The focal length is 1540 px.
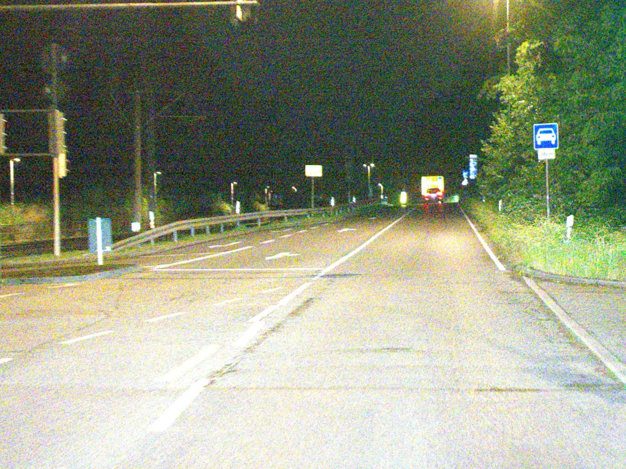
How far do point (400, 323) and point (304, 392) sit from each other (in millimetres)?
6805

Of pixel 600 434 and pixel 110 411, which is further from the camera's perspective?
pixel 110 411

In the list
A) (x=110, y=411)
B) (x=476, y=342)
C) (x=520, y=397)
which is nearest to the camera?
(x=110, y=411)

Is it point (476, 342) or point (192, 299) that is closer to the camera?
point (476, 342)

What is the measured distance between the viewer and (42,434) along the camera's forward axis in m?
10.1

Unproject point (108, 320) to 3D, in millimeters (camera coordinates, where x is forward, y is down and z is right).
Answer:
(19430, 1075, -2573)

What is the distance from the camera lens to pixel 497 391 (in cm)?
1243

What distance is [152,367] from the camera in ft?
47.3

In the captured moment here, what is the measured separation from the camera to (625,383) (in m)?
13.1

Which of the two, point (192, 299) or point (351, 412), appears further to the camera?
point (192, 299)

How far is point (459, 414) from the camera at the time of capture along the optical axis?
11.2 m

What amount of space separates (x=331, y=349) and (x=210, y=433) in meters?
6.11

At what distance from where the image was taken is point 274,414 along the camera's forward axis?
36.3ft

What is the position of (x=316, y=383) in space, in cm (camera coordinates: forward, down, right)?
(1320, 127, 3)

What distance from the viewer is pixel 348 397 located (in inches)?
474

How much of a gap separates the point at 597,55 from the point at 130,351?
21760 mm

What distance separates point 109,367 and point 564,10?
1288 inches

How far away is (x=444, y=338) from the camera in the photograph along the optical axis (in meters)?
17.2

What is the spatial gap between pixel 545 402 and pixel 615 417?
2.72ft

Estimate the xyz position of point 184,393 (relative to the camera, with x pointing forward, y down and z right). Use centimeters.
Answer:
(1240, 127, -103)

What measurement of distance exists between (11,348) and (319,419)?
602 cm

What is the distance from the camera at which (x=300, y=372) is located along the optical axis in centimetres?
1398

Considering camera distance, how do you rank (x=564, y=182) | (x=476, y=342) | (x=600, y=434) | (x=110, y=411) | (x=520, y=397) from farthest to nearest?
(x=564, y=182), (x=476, y=342), (x=520, y=397), (x=110, y=411), (x=600, y=434)
